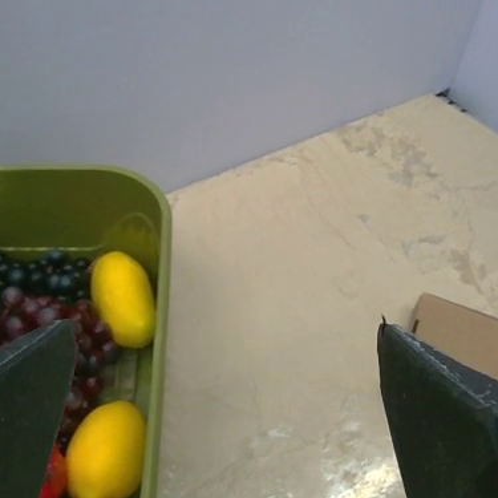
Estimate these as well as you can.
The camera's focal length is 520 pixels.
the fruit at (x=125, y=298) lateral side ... left
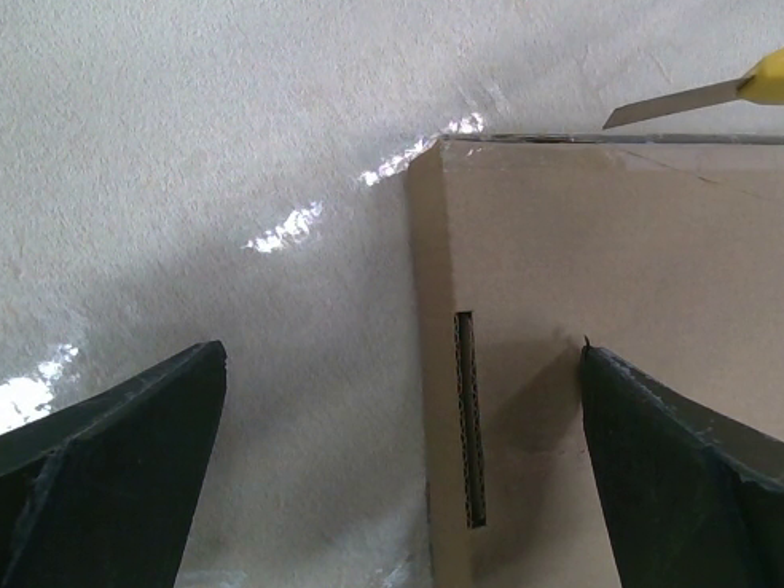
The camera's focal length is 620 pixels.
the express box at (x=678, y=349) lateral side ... right
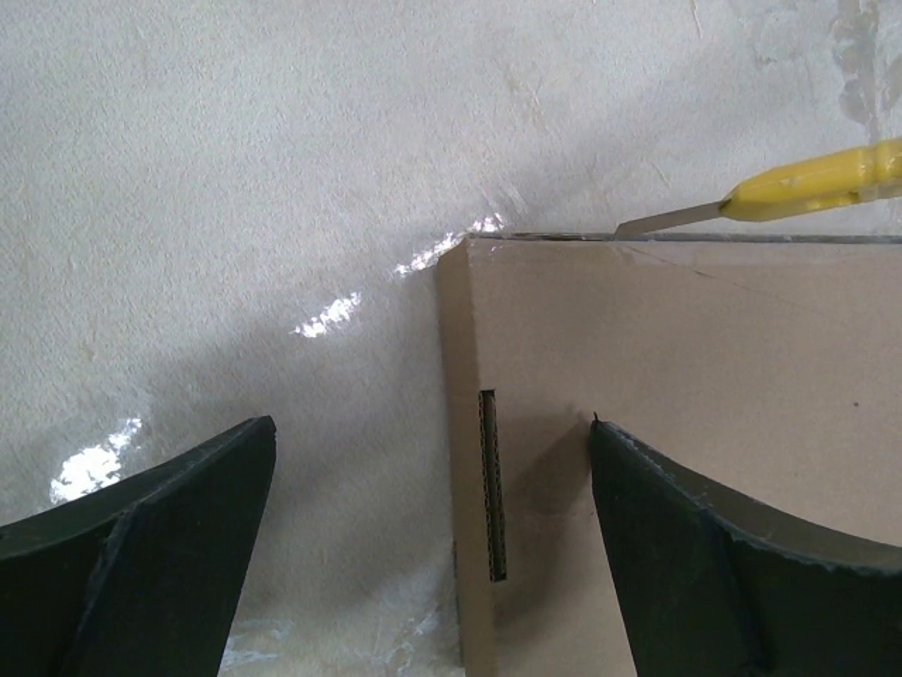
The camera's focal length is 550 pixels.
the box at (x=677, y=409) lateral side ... right
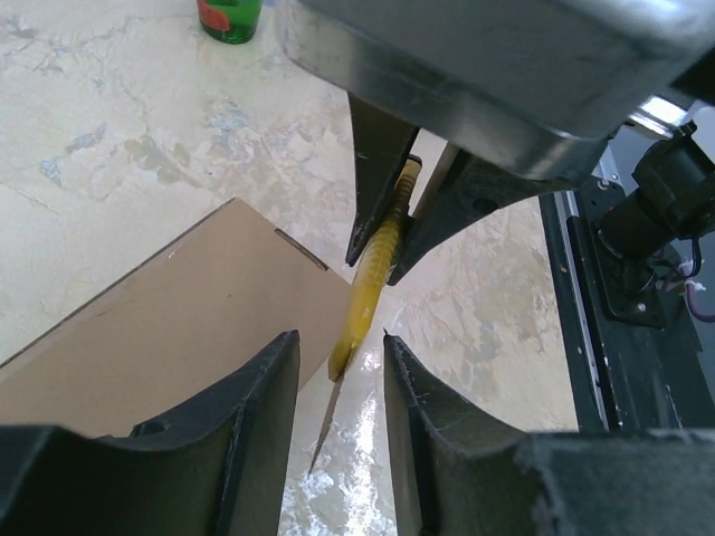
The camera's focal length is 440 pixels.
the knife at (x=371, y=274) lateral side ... right
